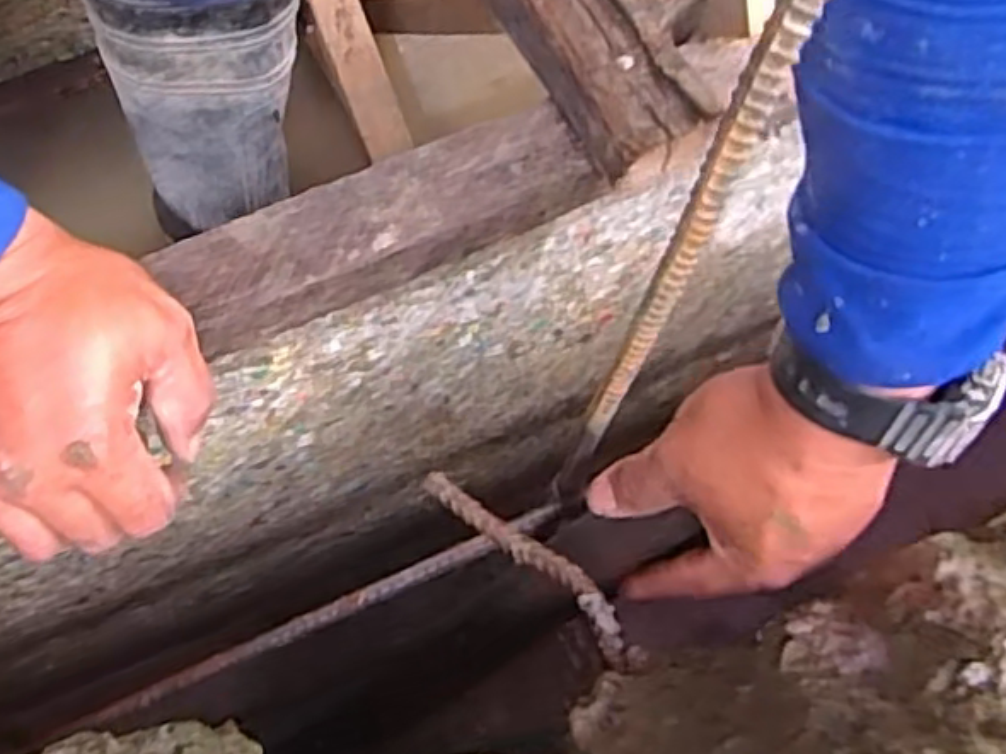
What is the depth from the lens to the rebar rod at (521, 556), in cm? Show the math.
Edges: (430, 473), (628, 661)
Real size across the view ≈ 12.3 cm
Size in the image = √((628 - 430)² + (661 - 473)²) = 273 px
Focal length ≈ 950 px
Distance = focal length × real size / size in the image = 950 × 12.3 / 273 = 42.8 cm
